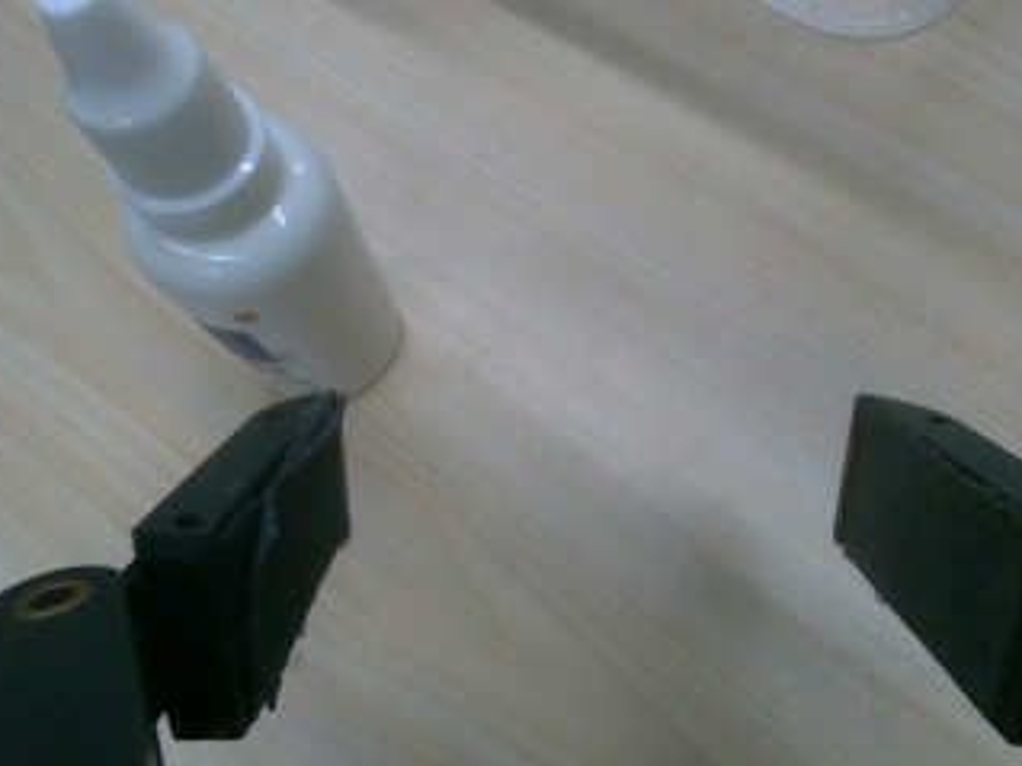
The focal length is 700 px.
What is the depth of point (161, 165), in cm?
7.4
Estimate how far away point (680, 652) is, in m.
0.122
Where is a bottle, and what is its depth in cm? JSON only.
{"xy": [241, 232], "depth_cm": 8.5}
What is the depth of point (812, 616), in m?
0.123
